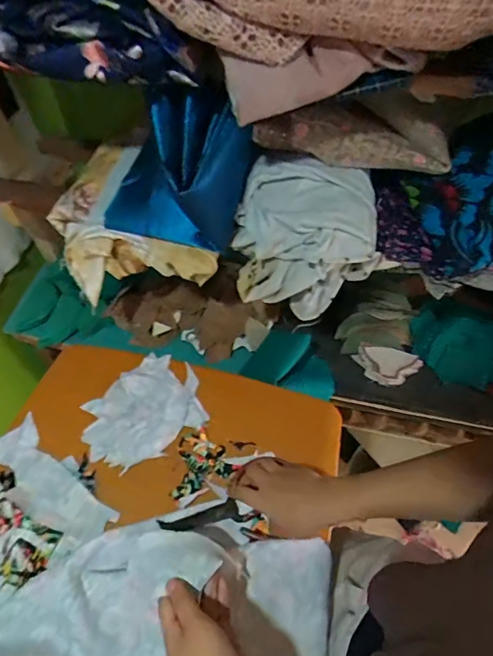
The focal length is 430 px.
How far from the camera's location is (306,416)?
0.625 meters

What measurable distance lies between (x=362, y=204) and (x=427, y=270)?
0.123 meters

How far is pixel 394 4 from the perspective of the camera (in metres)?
0.351

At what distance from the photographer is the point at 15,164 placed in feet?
2.571

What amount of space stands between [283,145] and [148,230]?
21.4 centimetres

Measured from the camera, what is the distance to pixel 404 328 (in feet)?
2.542

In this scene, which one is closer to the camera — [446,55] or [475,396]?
[446,55]

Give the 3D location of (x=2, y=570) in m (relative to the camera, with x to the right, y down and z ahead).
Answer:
(-0.295, 0.294, 0.522)

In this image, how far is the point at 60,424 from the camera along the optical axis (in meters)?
0.640

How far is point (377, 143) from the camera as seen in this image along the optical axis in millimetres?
543

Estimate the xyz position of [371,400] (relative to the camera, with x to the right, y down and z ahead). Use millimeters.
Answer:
(217, 126, 751)

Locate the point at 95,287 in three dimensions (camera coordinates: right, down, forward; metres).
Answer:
(-0.229, -0.061, 0.655)

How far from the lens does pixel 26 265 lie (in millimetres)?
972

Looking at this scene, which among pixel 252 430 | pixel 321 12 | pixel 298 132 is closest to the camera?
pixel 321 12

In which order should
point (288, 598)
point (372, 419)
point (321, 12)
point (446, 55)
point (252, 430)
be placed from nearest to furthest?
1. point (321, 12)
2. point (446, 55)
3. point (288, 598)
4. point (252, 430)
5. point (372, 419)

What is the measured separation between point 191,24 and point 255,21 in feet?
0.187

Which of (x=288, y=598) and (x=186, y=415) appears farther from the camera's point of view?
(x=186, y=415)

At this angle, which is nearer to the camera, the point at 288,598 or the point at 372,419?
the point at 288,598

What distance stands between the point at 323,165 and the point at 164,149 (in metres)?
0.206

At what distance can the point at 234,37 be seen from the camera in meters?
0.396

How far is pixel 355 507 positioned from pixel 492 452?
0.472ft

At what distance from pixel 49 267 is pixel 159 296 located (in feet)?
0.871

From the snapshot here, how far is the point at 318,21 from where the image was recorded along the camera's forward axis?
1.245 ft
